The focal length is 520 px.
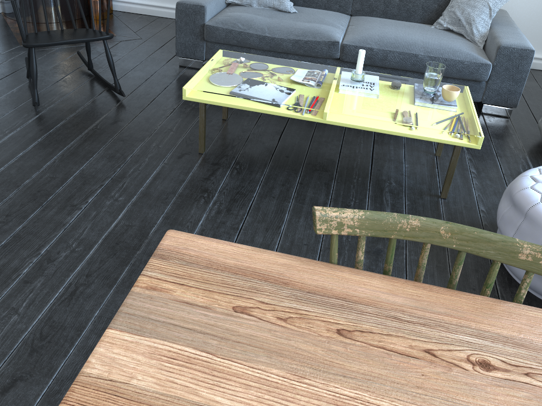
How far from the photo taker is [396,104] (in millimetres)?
11872

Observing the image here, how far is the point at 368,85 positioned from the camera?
12.1 meters

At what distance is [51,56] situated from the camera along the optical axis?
3.67m

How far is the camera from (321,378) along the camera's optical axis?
841 millimetres

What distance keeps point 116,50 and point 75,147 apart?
4.93 ft

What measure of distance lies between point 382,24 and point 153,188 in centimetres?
221

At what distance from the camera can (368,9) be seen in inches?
152

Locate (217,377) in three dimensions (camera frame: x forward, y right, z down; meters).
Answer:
(0.83, -0.08, 0.26)

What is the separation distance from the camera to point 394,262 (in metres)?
2.16

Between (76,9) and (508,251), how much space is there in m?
4.40

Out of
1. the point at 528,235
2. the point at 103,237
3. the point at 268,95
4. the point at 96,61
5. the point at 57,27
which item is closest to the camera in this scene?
the point at 528,235

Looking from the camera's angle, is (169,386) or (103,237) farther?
(103,237)

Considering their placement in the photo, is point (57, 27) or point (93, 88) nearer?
point (93, 88)

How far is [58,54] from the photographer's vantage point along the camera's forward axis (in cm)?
371

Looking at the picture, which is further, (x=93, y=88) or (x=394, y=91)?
(x=394, y=91)

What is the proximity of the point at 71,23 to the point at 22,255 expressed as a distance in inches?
119

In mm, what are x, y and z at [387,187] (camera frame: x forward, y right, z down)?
(2610, 584, -81)

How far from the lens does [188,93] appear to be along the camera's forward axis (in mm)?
2497

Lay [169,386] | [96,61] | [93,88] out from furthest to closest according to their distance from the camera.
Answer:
[96,61] → [93,88] → [169,386]

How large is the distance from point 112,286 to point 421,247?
1.26m

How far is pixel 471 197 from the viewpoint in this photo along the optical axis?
259 centimetres

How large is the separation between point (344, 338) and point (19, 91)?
9.77 feet

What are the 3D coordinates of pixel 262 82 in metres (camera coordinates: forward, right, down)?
(11.88, -0.20, -2.81)
